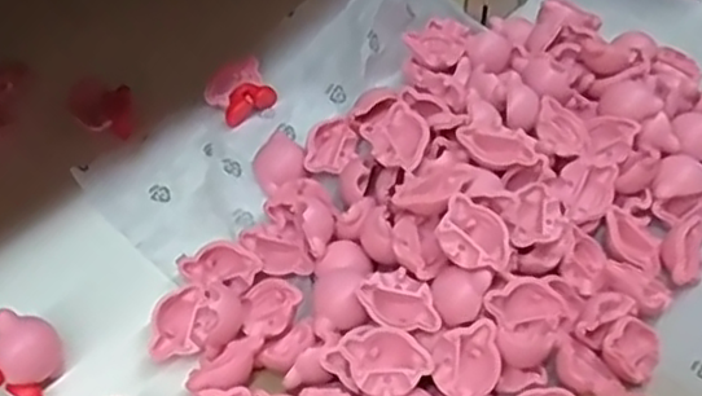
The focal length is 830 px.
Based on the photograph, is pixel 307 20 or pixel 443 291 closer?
pixel 443 291

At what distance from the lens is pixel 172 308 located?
37.7 cm

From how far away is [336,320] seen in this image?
0.364 metres

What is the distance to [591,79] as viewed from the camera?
459 mm

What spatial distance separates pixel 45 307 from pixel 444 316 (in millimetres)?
186

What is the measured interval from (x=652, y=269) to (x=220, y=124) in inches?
9.12

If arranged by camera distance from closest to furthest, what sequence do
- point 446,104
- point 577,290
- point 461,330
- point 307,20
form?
point 461,330
point 577,290
point 446,104
point 307,20

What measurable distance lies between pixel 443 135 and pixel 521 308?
96mm

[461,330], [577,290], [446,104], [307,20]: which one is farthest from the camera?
[307,20]

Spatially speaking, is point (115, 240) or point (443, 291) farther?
point (115, 240)

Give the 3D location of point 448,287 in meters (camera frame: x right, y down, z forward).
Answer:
(0.042, 0.039, 0.357)

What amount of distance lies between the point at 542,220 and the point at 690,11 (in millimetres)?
230

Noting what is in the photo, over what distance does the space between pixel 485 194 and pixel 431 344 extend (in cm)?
7.1

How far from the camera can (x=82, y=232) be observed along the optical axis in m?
0.408

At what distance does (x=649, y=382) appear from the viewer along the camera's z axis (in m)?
0.367

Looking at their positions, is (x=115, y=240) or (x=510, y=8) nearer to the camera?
(x=115, y=240)

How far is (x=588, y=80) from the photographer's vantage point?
46.0 cm

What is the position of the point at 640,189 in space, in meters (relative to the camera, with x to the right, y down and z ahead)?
(0.141, -0.004, 0.411)

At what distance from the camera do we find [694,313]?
1.282 ft

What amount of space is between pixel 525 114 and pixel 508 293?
0.346ft

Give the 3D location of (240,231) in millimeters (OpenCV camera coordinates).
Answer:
(-55, 16, 409)

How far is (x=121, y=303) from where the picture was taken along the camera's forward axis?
1.269 feet

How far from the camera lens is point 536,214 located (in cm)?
39.3
